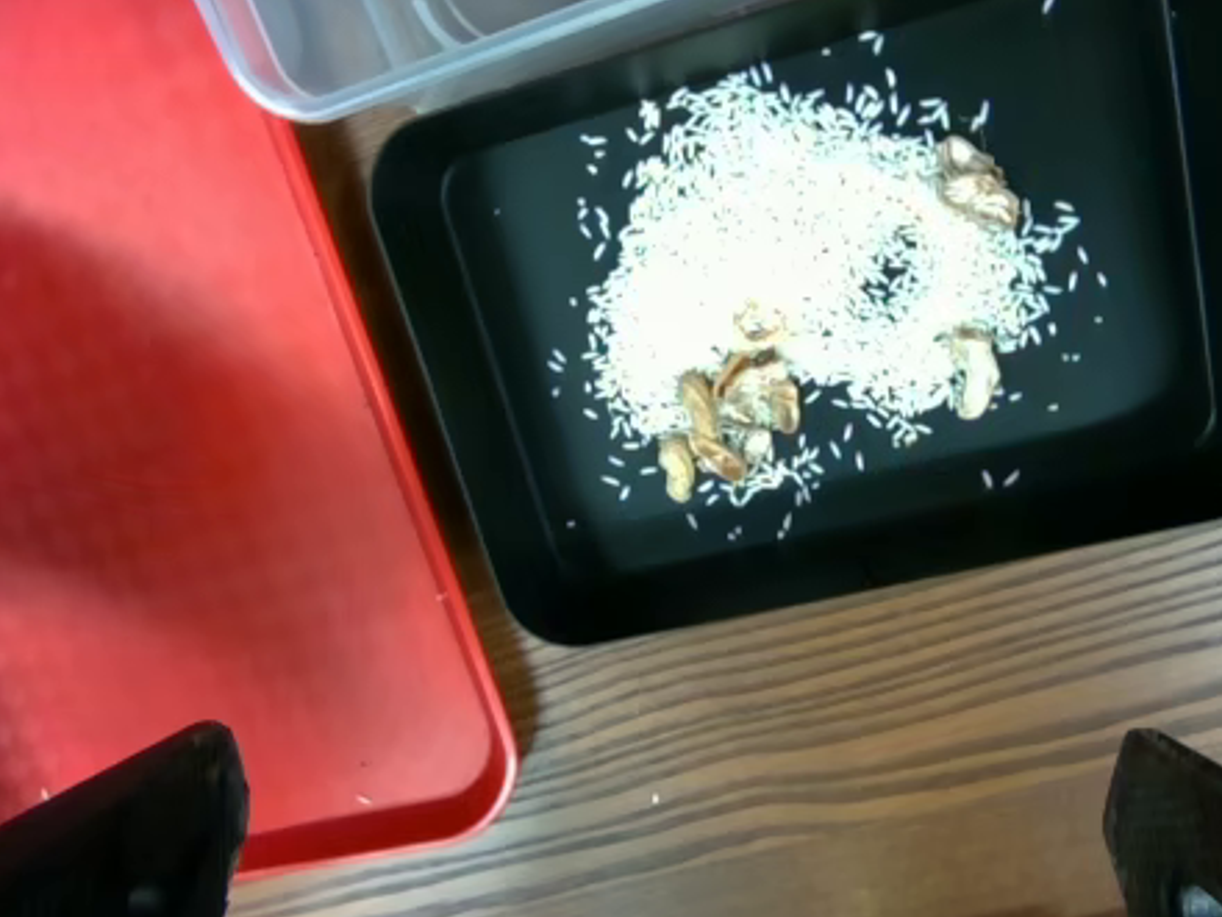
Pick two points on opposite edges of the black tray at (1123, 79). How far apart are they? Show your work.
Actual size ≈ 19.8 cm
Opposite edges: (800, 1), (919, 575)
Size in pixels = √((919 - 800)² + (575 - 1)²) = 586 px
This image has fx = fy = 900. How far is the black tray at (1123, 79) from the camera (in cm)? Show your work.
Depth = focal length · actual size / size in pixels = 900 · 19.8 / 586 = 30.4 cm
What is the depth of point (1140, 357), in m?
0.311
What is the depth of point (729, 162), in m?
0.307
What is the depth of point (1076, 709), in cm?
35.0
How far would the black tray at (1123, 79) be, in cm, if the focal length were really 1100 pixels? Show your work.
Depth = focal length · actual size / size in pixels = 1100 · 19.8 / 586 = 37.2 cm
